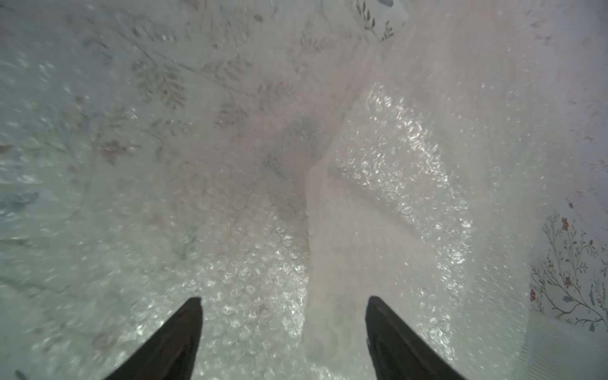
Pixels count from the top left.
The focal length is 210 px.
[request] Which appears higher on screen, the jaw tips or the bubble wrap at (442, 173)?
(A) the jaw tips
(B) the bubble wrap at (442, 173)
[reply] (B) the bubble wrap at (442, 173)
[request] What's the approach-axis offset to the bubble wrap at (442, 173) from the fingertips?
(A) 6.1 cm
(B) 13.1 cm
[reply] (B) 13.1 cm
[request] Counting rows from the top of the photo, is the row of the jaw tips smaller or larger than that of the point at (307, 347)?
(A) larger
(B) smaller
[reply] (B) smaller
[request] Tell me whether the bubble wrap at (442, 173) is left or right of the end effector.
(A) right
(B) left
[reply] (A) right
